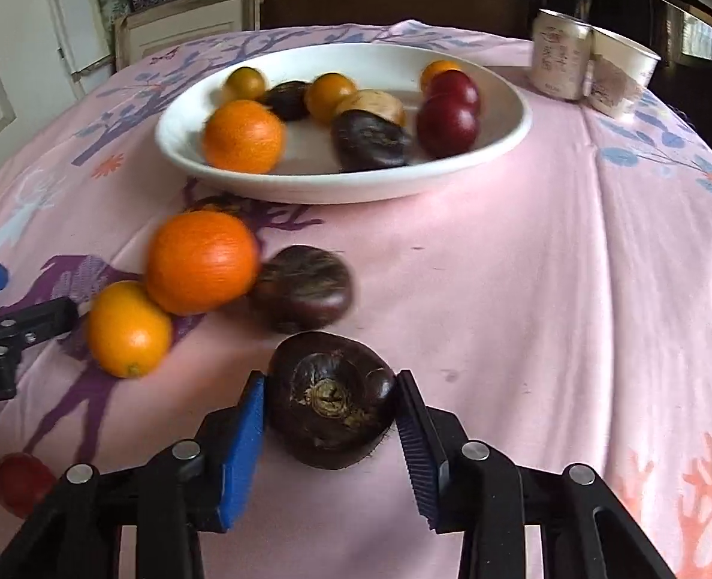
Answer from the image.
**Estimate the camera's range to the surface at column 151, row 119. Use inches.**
Depth: 11.7 inches.

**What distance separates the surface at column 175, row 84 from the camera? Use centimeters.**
It's 36.5 centimeters away.

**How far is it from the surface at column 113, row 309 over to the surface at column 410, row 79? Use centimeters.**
I'd say 30.0 centimeters.

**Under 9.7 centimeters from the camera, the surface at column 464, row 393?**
no

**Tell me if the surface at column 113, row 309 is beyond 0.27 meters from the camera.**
no

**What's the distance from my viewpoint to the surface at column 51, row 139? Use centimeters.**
I'd say 31.1 centimeters.

